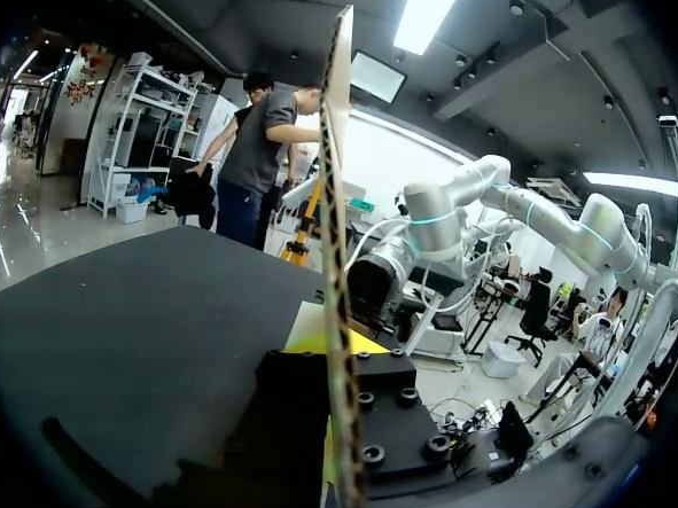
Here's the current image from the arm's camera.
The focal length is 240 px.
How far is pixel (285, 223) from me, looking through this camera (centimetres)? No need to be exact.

408

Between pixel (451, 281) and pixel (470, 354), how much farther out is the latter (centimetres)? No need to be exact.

64

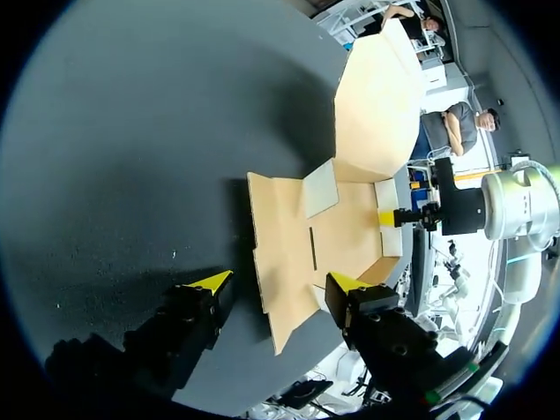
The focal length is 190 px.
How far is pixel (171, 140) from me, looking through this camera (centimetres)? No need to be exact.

10

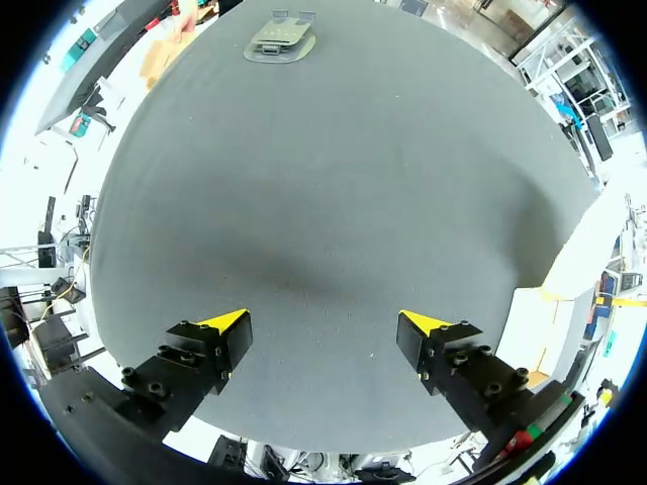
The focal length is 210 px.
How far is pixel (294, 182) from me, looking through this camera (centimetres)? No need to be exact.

17

